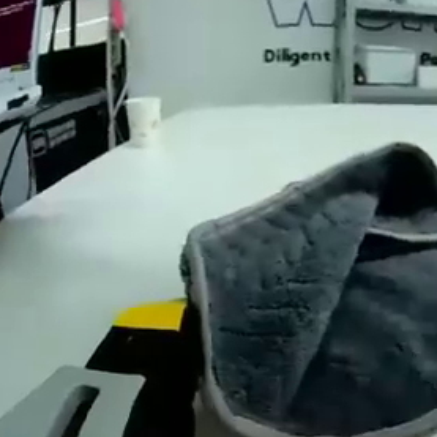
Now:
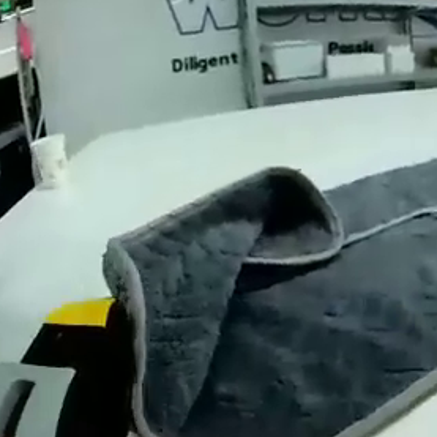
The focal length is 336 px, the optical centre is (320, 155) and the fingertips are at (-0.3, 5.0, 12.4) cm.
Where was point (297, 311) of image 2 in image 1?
[412, 284]
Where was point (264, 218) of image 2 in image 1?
[380, 194]
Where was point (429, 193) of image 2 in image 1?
out of view
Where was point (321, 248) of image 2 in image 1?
[435, 229]
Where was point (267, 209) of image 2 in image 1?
[383, 184]
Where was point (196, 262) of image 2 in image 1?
[319, 231]
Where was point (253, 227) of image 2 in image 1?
[372, 200]
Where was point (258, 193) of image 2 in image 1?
[377, 170]
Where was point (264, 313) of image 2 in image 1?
[378, 282]
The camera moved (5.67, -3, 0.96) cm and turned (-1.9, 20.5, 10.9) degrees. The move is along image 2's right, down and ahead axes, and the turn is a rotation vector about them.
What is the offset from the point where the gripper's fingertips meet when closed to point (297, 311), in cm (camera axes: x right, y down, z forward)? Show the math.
Match in image 1: (412, 284)
Lens distortion: too large to triangulate
Depth by eye: about 19.6 cm
Right of the camera: about -1.5 cm
Down from the camera: about 9.9 cm
From the fingertips = (right, down, depth) - fingertips = (-1.5, 9.9, 19.6) - (-0.3, 5.0, 12.4) = (-1.2, 4.9, 7.2) cm
Between the fingers? no
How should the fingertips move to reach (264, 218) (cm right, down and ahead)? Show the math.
Match in image 1: (380, 194)
Lens distortion: too large to triangulate
Depth by eye: about 25.8 cm
Right of the camera = (x - centre x) * depth / focal length = (264 - 320) * 25.8 / 336 = -4.3 cm
Down from the camera = (y - centre y) * depth / focal length = (218 - 155) * 25.8 / 336 = 4.8 cm
From the fingertips = (right, down, depth) - fingertips = (-4.3, 4.8, 25.8) - (-0.3, 5.0, 12.4) = (-4.0, -0.2, 13.4) cm
Between the fingers? no
